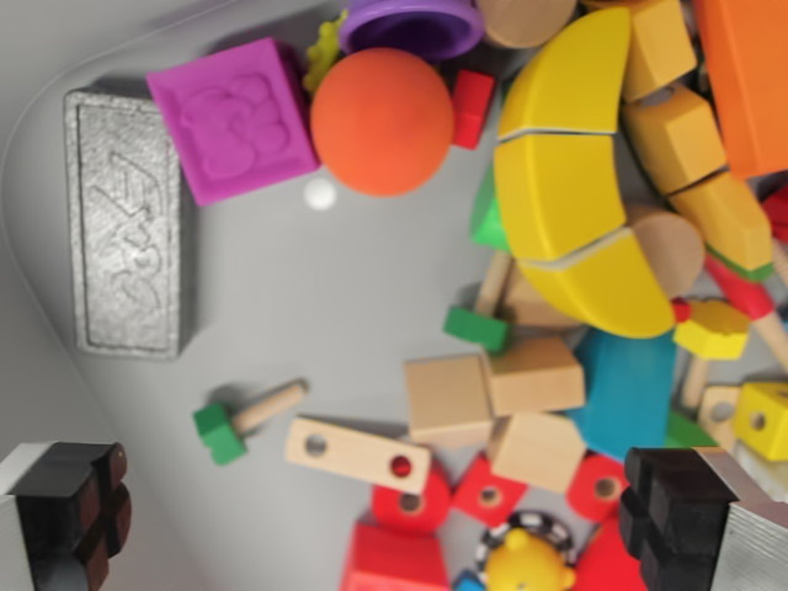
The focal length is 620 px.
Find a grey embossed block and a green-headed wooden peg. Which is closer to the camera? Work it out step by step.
Grey embossed block: pixel (128, 228), depth ≈ 28.5 cm
Green-headed wooden peg: pixel (246, 421), depth ≈ 33.2 cm
Comparison: 28.5 < 33.2
Answer: grey embossed block
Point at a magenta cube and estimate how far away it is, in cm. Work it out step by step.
Pixel: (234, 118)
Edge pixels: (172, 141), (305, 99)
Apparent span = √((305 − 172)² + (141 − 99)²) = 139 px
True span ≈ 5.6 cm
Distance = focal length × true span ÷ apparent span = 620 × 5.6 ÷ 139 = 25.0 cm
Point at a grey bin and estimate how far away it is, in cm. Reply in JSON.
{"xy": [307, 321], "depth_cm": 33.2}
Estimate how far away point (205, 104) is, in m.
0.246
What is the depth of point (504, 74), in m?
0.294
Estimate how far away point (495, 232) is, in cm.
28.6
